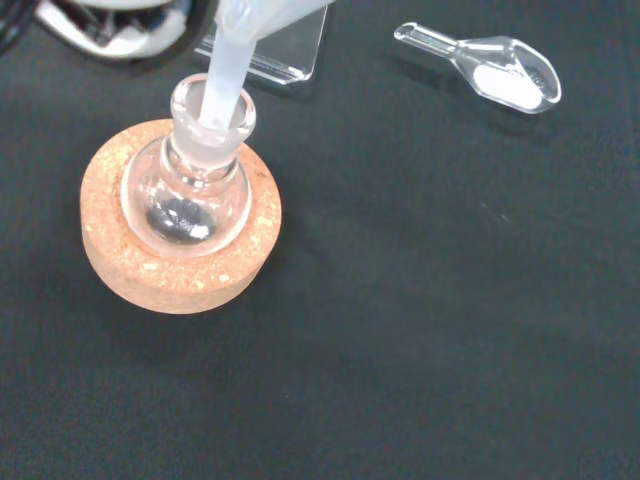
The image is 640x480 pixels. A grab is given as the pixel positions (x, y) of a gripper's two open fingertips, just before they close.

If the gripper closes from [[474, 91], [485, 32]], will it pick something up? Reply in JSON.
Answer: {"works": true}

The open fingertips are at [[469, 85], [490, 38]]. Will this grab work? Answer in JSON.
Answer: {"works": true}

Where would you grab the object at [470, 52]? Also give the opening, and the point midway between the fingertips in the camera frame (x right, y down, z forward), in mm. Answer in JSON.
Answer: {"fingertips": [[464, 93], [506, 34]], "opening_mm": 65, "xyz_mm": [99, -108, 372]}

